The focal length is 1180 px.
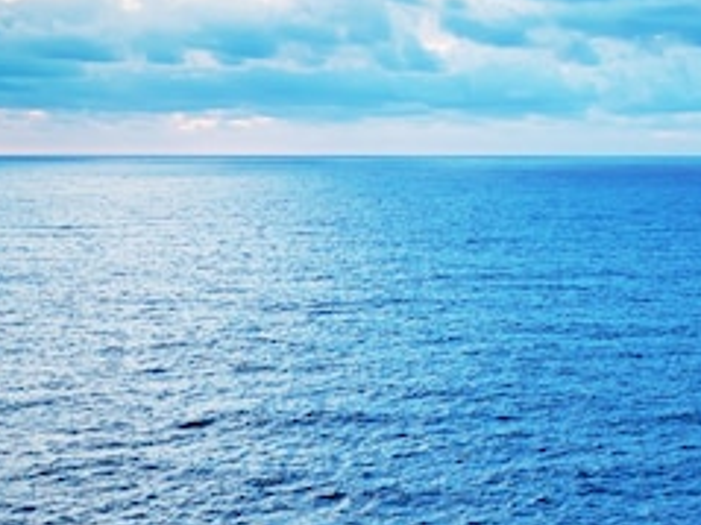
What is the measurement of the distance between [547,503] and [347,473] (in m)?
13.3

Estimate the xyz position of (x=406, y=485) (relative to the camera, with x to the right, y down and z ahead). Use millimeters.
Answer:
(3497, 13092, 71521)

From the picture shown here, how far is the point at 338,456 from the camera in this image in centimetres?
7824

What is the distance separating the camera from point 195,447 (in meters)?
81.5

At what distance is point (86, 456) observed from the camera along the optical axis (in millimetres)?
79269

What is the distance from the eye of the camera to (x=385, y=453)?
78.6 meters

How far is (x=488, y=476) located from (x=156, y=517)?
1931cm

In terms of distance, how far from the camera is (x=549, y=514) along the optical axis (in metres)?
65.3

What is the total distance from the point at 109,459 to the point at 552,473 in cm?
2798

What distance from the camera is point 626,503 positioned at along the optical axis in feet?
218

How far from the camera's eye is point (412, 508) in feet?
220

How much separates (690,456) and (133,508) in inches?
1322

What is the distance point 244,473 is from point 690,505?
27037 mm

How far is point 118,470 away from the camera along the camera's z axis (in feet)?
249

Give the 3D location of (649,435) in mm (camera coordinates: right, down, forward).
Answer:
(20146, 11613, 78712)

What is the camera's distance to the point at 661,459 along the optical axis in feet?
242

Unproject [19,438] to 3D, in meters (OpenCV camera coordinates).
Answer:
(-21.68, 11.49, 83.63)

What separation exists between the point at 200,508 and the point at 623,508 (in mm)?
23473
